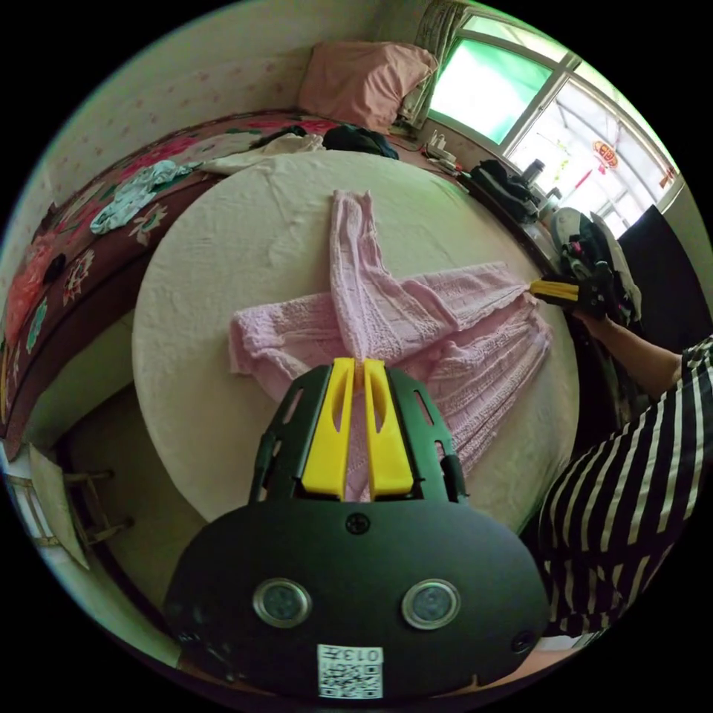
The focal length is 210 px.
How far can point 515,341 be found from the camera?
31.4 cm

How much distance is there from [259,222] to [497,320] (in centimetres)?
44.1

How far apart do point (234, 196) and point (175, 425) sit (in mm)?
413

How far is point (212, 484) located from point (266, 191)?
1.590ft

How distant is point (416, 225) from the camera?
37.5 centimetres

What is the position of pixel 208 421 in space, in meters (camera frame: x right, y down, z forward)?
(-0.153, 0.059, 0.174)

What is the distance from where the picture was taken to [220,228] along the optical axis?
0.826 feet

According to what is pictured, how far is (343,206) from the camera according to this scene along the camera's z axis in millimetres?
324

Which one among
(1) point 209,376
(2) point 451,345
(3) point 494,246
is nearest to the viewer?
(1) point 209,376

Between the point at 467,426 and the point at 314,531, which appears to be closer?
the point at 314,531

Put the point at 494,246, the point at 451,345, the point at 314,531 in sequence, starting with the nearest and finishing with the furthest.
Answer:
the point at 314,531, the point at 451,345, the point at 494,246

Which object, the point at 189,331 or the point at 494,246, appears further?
the point at 494,246

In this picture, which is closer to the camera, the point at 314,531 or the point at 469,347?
the point at 314,531

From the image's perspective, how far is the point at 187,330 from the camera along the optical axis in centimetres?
19.4

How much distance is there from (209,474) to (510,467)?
40.8 centimetres

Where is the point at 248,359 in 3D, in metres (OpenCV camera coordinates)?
(-0.115, -0.005, 0.199)

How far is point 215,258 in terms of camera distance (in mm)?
233

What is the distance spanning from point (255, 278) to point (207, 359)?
0.120 metres

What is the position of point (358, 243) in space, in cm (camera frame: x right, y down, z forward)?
(-0.1, -18.8, 29.8)

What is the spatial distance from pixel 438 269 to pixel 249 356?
33.2 centimetres

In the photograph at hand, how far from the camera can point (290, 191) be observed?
0.320 meters

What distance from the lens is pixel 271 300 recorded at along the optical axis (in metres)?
0.235

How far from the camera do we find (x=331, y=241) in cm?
27.6
